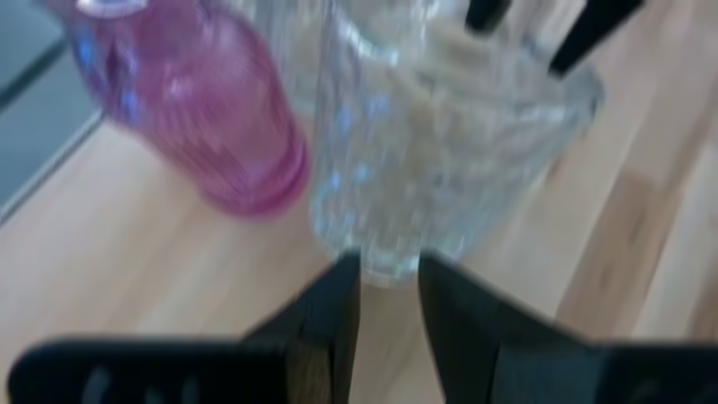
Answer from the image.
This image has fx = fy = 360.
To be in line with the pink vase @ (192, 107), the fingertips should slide 3in left.
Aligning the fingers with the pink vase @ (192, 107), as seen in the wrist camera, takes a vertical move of 2in up.
